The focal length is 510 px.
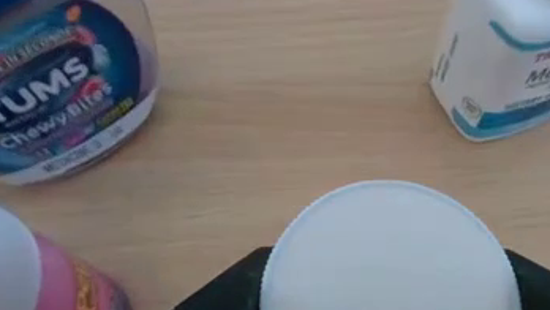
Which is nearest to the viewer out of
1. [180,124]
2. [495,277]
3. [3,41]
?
[495,277]

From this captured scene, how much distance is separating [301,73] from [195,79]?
38mm

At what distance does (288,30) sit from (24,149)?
98mm

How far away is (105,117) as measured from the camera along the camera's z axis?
164mm

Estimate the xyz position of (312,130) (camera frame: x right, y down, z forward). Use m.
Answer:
(0.013, -0.008, 0.179)

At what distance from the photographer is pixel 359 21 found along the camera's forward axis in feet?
0.653

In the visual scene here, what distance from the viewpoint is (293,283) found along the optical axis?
0.090 meters

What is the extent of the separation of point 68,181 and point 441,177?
0.409 feet

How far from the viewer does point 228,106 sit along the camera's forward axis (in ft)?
0.604

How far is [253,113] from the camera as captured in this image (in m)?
0.183

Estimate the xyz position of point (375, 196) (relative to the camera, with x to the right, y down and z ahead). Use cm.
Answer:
(1.9, 0.8, 9.5)

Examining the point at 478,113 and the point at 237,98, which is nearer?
the point at 478,113

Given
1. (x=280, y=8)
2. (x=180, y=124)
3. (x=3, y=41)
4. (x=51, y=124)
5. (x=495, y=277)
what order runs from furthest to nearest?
(x=280, y=8)
(x=180, y=124)
(x=51, y=124)
(x=3, y=41)
(x=495, y=277)

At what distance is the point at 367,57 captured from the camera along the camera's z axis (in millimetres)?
192

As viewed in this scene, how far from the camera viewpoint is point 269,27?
19.9 centimetres

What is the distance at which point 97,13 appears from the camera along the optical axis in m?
0.140

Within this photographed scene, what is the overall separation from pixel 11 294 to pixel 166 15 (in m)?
0.131

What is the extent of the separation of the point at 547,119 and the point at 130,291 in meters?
0.153

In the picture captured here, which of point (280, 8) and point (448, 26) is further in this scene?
point (280, 8)

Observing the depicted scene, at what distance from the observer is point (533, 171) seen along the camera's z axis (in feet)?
0.555

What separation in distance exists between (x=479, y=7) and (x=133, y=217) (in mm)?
122

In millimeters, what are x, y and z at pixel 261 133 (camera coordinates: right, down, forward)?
(-4, -7, 179)

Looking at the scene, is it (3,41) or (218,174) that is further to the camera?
(218,174)
